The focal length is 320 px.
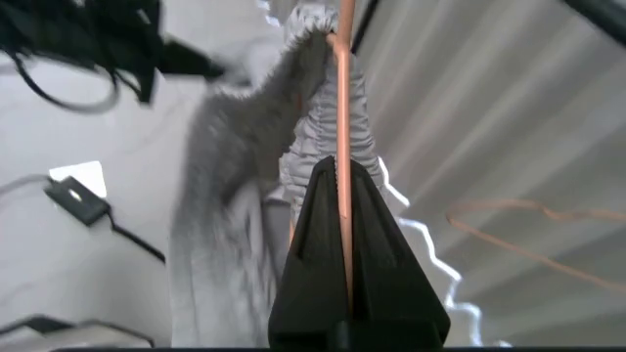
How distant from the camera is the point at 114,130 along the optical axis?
136.8 cm

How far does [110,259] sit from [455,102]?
133.5 centimetres

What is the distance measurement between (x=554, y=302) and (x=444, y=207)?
47.7cm

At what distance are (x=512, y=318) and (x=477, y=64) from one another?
0.903 metres

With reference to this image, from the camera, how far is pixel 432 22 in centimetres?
113.9

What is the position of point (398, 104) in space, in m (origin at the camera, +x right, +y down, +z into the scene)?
(0.396, -0.312, 1.387)

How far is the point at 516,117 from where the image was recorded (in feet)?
3.205

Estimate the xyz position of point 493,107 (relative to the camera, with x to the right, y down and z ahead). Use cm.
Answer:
(61.4, -22.5, 103.6)

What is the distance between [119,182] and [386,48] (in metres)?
1.245

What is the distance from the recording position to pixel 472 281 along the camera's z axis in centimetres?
123.8

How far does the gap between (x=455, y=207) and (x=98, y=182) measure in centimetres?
140.4

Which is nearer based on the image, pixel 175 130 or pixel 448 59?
pixel 448 59

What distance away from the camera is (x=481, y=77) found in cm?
104.5

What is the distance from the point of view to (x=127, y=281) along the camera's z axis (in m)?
1.031

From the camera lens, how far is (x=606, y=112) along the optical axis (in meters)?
0.773

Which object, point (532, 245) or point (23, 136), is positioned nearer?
point (532, 245)

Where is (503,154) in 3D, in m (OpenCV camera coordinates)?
(0.651, -0.066, 1.043)

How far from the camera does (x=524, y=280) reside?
1.049m

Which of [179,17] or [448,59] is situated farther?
[179,17]

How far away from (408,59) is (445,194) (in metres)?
0.569

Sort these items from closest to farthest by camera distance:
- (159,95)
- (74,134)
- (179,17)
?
1. (74,134)
2. (159,95)
3. (179,17)

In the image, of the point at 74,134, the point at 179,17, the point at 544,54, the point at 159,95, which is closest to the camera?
the point at 544,54

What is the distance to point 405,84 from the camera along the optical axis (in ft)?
4.359
